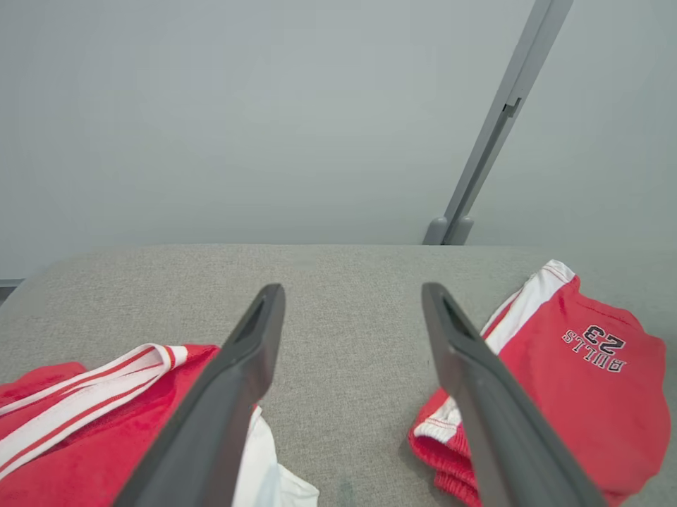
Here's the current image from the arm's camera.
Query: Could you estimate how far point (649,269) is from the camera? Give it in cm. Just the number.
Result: 49.4
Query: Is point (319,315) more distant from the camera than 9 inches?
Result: Yep.
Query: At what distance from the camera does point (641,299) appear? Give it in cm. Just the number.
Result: 42.1
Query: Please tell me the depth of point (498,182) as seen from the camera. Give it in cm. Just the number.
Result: 72.3
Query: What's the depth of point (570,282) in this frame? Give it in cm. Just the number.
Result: 38.6
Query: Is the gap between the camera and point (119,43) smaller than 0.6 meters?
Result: Yep.
